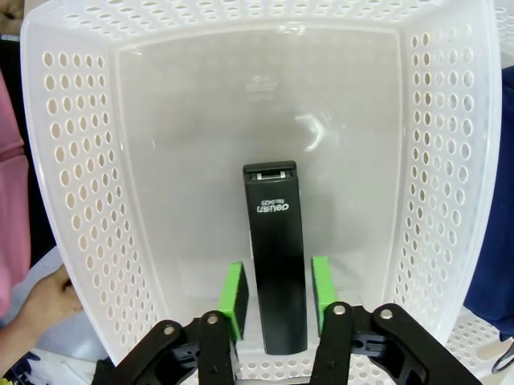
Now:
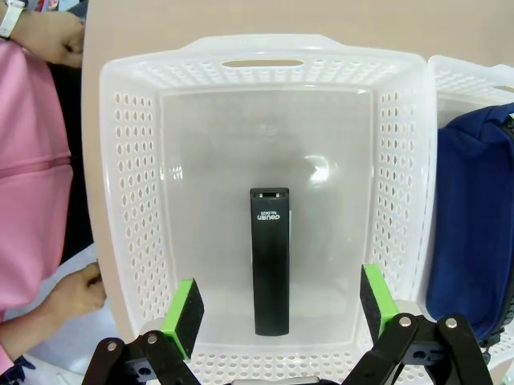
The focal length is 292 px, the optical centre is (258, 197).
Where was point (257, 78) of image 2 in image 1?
[244, 12]
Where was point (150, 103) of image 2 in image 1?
[101, 61]
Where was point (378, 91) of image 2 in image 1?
[408, 30]
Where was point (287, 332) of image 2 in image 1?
[305, 349]
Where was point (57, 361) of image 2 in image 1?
[59, 349]
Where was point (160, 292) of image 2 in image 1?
[140, 304]
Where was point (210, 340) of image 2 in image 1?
hidden
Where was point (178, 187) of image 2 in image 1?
[147, 169]
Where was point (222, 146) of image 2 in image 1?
[202, 109]
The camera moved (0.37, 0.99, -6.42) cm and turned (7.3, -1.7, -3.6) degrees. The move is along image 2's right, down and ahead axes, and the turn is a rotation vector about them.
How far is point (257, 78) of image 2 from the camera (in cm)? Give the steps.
In image 1: (244, 12)
Lens distortion: too large to triangulate
Depth by eye ≈ 21.3 cm
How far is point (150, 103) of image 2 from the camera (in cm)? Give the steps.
In image 1: (101, 61)
Lens distortion: too large to triangulate
Depth by eye ≈ 21.8 cm
